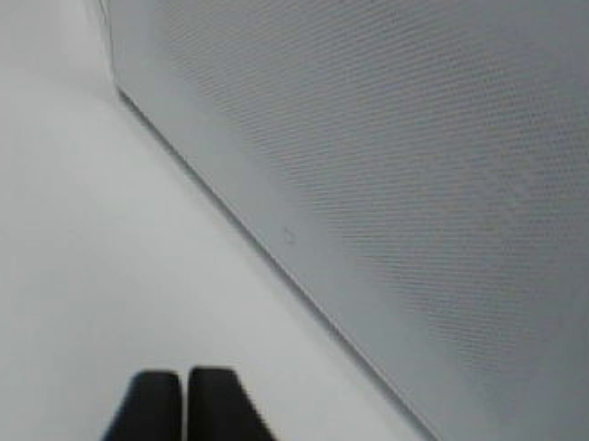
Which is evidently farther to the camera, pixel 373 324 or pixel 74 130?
pixel 74 130

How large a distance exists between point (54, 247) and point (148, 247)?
0.045m

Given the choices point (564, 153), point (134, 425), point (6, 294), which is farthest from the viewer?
point (6, 294)

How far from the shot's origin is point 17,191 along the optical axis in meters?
0.435

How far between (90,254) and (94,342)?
5.0 cm

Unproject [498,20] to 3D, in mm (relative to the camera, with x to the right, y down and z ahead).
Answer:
(54, -54, 247)

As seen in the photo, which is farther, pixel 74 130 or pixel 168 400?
pixel 74 130

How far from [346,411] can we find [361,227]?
0.265ft

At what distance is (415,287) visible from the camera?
330 mm

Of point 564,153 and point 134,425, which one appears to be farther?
point 564,153

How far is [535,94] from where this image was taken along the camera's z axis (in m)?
0.247

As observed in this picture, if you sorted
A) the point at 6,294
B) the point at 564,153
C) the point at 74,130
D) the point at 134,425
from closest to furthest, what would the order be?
1. the point at 134,425
2. the point at 564,153
3. the point at 6,294
4. the point at 74,130

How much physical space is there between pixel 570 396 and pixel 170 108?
0.792 feet

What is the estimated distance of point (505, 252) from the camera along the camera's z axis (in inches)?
11.09

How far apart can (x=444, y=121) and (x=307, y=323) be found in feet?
0.477

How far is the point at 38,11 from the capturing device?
53.3 centimetres

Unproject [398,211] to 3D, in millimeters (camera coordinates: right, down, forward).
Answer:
(36, -3, 319)

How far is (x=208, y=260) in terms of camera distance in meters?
0.417

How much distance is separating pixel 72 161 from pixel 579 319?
27.5cm

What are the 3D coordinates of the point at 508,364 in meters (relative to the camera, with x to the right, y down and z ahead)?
(0.069, 0.047, 0.304)

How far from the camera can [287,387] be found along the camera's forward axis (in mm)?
376

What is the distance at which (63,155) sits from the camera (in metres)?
0.454

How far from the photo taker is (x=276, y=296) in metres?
0.406
